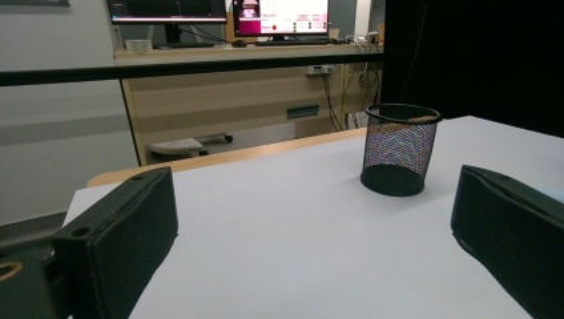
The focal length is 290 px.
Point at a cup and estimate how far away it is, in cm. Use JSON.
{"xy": [402, 122], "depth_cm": 32.0}
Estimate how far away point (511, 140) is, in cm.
53.9
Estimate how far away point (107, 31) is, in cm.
115.5
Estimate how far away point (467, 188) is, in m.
0.081
